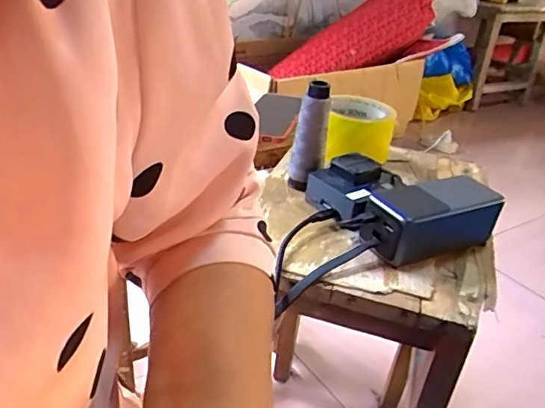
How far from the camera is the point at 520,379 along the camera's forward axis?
104.5 centimetres

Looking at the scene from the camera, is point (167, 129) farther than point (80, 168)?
Yes

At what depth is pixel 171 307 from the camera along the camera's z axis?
0.252 meters

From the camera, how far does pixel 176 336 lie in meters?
0.233

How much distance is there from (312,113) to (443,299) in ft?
0.739

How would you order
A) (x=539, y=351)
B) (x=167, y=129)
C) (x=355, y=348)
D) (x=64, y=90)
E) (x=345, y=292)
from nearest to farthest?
(x=64, y=90) < (x=167, y=129) < (x=345, y=292) < (x=355, y=348) < (x=539, y=351)

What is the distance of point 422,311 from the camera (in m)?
0.405

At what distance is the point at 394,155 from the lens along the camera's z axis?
665 millimetres

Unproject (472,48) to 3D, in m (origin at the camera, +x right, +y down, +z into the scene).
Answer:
(0.943, -0.732, 2.496)

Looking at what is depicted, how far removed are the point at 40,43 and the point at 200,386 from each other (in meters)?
0.134

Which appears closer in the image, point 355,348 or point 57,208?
point 57,208

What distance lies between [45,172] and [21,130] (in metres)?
0.012

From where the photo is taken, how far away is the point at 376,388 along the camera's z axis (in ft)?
2.839

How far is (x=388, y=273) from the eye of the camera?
1.427 ft

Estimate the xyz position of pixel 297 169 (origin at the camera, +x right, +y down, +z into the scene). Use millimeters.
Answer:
(26, -36, 547)

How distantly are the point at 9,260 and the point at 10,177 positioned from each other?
22 mm

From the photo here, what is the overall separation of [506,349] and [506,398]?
100 millimetres

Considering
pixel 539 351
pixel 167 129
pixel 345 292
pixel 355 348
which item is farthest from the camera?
pixel 539 351

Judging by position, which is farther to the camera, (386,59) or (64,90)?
(386,59)

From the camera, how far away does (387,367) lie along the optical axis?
85.4 centimetres

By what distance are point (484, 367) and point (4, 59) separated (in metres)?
1.180

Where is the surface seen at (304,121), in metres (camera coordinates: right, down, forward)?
(0.032, -0.084, 0.530)

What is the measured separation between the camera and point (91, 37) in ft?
0.451
